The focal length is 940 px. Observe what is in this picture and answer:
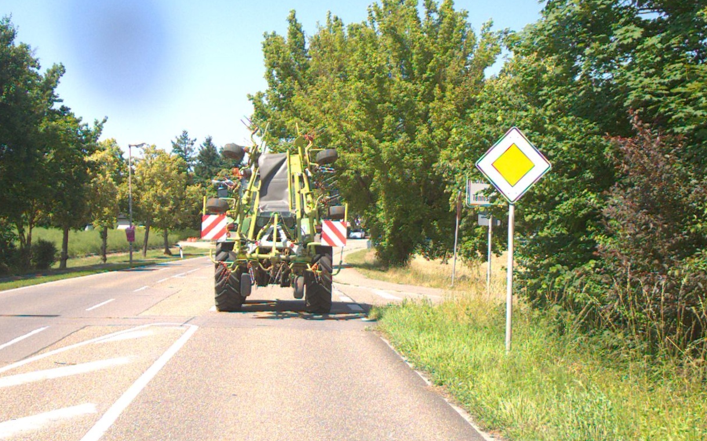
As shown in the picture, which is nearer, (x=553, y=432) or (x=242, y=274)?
(x=553, y=432)

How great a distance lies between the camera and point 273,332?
1442cm

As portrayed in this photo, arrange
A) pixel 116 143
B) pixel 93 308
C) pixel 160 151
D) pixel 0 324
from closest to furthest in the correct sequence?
pixel 0 324, pixel 93 308, pixel 116 143, pixel 160 151

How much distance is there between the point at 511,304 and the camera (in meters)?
15.9

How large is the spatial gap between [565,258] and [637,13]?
10.2 ft

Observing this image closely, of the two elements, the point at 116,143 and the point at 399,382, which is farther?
the point at 116,143

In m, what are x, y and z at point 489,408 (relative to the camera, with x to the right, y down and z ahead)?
(1.12, 1.48, 7.76)

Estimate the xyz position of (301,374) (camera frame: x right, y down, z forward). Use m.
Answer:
(-0.57, 1.60, 10.17)

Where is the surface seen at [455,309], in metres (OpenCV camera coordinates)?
(1.86, 1.56, 17.18)

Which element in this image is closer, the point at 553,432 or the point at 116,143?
the point at 553,432

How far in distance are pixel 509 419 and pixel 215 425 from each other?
2.33 meters

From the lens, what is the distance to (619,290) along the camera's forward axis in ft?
32.3

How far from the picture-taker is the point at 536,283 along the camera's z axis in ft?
47.5

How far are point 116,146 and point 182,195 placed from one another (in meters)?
13.4

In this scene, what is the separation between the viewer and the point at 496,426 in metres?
7.32

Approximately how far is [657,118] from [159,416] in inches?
224

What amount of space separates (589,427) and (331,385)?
407 centimetres

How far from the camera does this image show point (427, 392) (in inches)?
360

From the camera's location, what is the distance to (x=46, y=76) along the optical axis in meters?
44.8

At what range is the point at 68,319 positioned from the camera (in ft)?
53.5

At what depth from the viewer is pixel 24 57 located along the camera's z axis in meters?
37.3

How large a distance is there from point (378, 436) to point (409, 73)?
38.6 metres

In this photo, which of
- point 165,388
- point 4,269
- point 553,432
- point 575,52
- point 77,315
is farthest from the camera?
point 4,269
